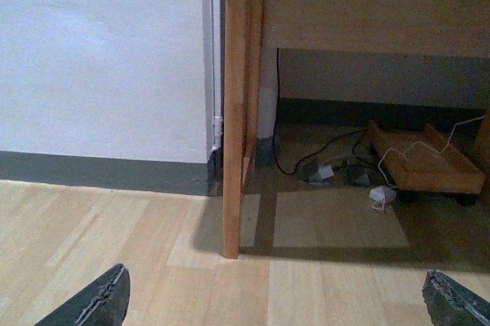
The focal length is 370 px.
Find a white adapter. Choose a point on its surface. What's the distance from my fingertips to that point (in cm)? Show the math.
Where the fingertips would meet: at (275, 281), depth ≈ 10.2 cm
White adapter: at (383, 193), depth ≈ 114.1 cm
Forward = object depth − fingertip depth = 114.1 − 10.2 = 103.9 cm
Right of the fingertips ≈ 42.3 cm
Down from the fingertips ≈ -5.1 cm
Total distance = √(forward² + right² + down²) = √(103.9² + 42.3² + (-5.1)²) = 112.3 cm
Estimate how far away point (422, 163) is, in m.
1.24
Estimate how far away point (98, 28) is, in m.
0.91
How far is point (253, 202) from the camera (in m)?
1.12
